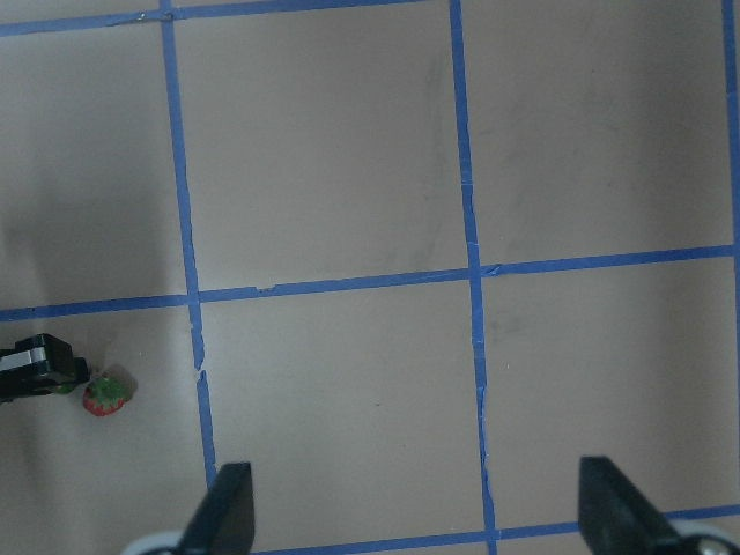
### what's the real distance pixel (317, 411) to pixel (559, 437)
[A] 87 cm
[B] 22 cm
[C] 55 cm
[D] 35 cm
[B] 22 cm

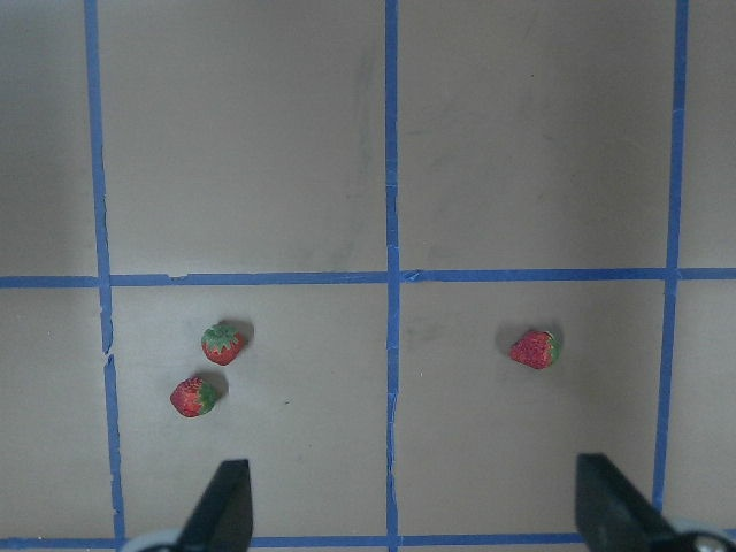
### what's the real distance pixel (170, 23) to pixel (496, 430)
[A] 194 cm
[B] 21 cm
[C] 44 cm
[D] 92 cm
[C] 44 cm

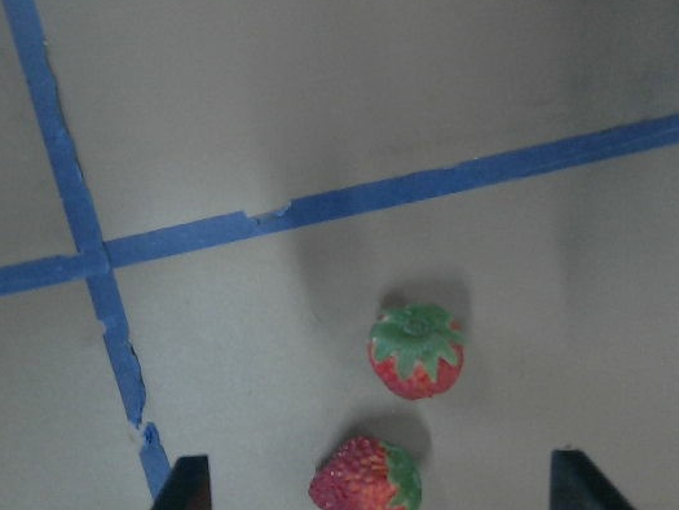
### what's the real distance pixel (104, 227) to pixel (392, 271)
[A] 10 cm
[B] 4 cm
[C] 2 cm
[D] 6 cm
[A] 10 cm

